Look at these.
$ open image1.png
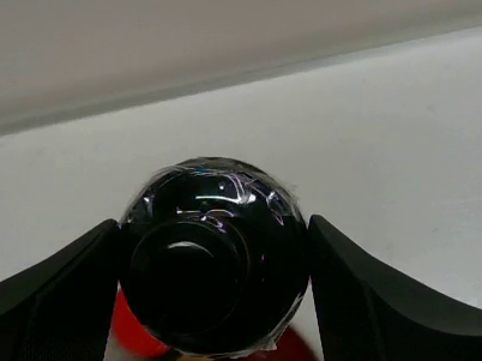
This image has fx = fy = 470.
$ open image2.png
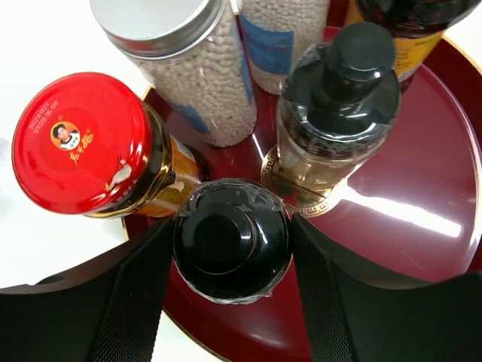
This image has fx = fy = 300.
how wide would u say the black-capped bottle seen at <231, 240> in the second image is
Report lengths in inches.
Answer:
2.0 inches
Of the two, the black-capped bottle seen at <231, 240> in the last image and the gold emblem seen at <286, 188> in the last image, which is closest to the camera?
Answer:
the black-capped bottle
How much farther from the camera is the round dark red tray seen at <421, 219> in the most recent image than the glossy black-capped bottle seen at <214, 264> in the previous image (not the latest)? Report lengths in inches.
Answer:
4.6 inches
